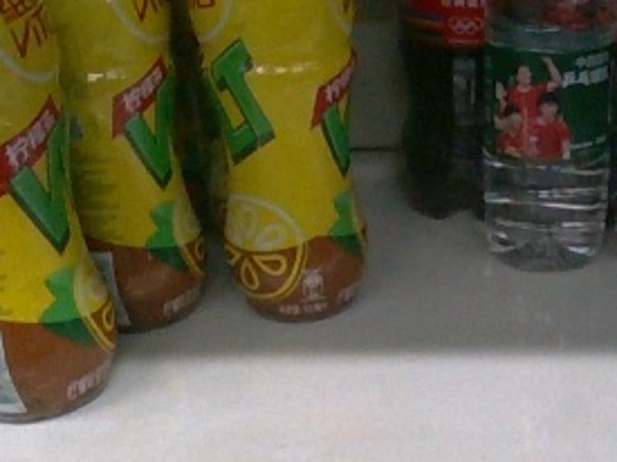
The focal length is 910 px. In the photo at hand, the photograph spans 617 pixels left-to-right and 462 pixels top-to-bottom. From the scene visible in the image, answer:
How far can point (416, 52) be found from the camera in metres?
0.49

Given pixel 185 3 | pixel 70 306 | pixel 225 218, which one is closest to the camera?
pixel 70 306

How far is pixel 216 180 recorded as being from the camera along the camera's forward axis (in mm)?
433

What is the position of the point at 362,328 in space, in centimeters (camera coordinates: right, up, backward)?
(2.5, -4.6, -41.9)

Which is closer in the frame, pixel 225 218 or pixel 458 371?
pixel 458 371

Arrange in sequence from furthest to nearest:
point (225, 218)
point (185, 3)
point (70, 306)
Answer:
point (225, 218)
point (185, 3)
point (70, 306)

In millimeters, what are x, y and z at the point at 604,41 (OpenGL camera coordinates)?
(136, 88, -412)

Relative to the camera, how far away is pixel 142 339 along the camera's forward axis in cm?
42.3

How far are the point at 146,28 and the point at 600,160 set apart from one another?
0.21 meters

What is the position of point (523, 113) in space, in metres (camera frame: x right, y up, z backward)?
(0.102, 0.056, -0.426)

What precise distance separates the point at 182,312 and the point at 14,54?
6.05 inches

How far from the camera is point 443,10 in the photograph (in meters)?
0.47

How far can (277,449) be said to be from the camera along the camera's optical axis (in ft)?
1.11

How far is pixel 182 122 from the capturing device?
43.7 cm

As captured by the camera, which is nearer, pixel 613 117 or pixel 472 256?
pixel 613 117

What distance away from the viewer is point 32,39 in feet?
1.07

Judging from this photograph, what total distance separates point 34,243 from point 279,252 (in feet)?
0.34

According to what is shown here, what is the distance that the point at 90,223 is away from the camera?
1.329 feet

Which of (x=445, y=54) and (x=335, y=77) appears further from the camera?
(x=445, y=54)

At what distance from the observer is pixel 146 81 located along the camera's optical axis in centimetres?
39.2

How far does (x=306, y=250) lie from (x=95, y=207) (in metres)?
0.09

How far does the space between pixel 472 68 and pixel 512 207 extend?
0.08 m

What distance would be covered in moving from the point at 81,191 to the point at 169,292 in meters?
0.06
